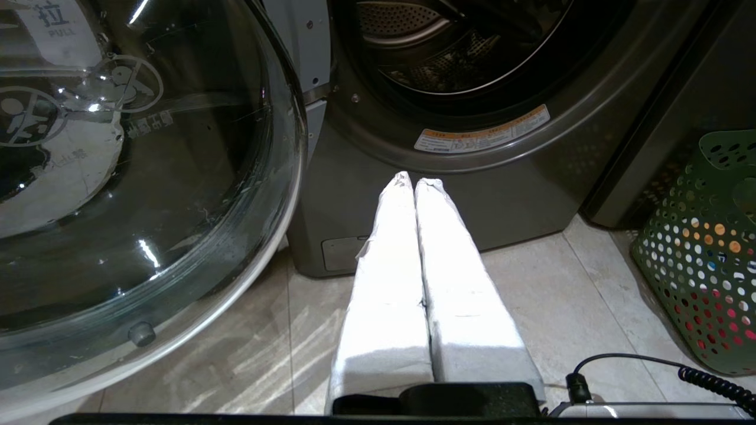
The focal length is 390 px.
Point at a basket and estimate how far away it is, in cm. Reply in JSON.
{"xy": [703, 254], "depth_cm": 68.2}
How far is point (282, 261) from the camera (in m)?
0.877
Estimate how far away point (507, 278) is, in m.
0.861
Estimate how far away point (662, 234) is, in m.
0.779
